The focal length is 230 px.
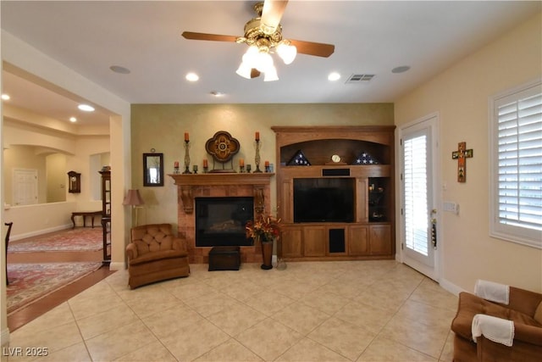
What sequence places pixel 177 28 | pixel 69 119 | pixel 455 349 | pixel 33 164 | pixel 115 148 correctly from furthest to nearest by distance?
1. pixel 33 164
2. pixel 69 119
3. pixel 115 148
4. pixel 177 28
5. pixel 455 349

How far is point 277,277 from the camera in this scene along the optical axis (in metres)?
3.56

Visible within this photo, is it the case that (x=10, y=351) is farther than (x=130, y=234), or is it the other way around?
(x=130, y=234)

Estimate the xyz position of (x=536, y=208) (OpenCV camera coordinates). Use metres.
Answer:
(2.43, 0.25, 2.07)

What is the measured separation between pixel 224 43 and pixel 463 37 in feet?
8.22

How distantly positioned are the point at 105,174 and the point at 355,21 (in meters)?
4.60

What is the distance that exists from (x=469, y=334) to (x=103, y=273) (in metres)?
4.84

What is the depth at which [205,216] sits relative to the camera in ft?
14.2

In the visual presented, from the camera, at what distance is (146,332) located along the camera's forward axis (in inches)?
89.3

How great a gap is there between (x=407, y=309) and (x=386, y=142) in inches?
112

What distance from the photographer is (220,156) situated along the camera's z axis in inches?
166

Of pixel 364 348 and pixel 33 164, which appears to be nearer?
pixel 364 348

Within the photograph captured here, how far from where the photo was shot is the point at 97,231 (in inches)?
285

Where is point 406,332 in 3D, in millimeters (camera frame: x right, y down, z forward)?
(1345, 1500, 2234)

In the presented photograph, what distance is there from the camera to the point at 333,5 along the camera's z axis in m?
1.89

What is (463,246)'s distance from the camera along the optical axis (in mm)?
2857

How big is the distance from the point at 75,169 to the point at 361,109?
30.3ft

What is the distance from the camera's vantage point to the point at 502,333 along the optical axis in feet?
5.08

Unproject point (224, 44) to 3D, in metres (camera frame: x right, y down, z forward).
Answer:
(-0.49, -1.46, 2.42)

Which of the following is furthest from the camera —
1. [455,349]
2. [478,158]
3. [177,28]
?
[478,158]

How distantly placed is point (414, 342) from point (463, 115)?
2.65 meters

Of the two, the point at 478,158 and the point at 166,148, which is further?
the point at 166,148

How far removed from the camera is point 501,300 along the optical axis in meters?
2.03
